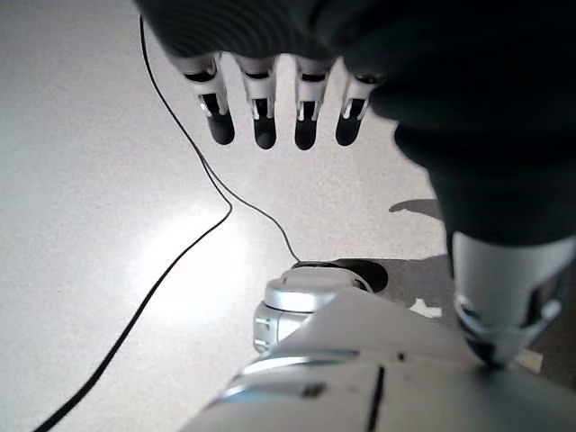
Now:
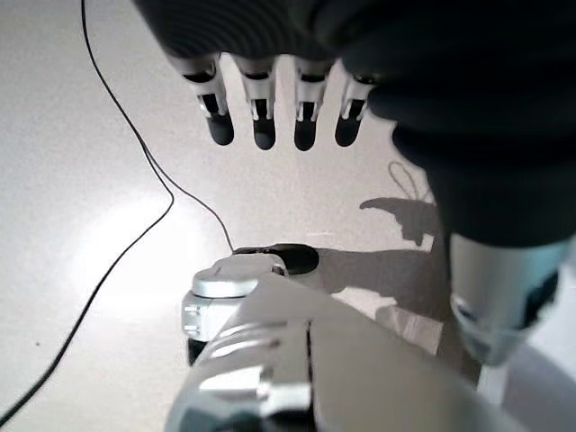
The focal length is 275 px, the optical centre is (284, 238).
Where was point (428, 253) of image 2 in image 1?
hidden
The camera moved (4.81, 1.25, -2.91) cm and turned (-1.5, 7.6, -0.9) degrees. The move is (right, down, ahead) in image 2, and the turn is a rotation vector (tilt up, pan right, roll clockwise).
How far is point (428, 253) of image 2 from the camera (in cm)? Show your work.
Match in image 1: hidden, so can't triangulate
Depth ≈ 55.4 cm
